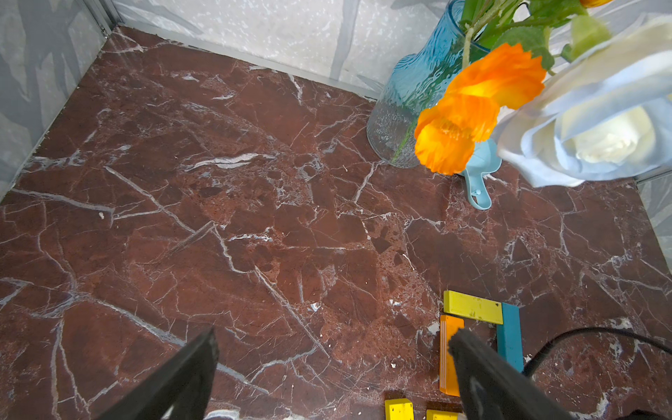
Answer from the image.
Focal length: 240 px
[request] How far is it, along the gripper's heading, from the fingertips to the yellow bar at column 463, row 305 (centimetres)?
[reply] 18.1cm.
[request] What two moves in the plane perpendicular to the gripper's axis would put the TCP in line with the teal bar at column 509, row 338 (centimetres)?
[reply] It's 25.3cm right and 22.2cm down in the gripper's frame.
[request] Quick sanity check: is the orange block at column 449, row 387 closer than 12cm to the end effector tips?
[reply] No
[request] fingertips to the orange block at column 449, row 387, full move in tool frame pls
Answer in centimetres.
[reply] Go 14.6cm right, 23.5cm down and 10.8cm forward.
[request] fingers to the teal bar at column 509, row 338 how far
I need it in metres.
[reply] roughly 0.373m
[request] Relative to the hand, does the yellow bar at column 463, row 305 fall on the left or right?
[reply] Right, I think.
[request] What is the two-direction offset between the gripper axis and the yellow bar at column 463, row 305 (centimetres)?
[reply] You'd move 18.6cm right and 18.1cm down.
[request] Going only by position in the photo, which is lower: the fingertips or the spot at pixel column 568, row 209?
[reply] The fingertips are lower in the photo.
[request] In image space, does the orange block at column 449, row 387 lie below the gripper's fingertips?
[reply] Yes.
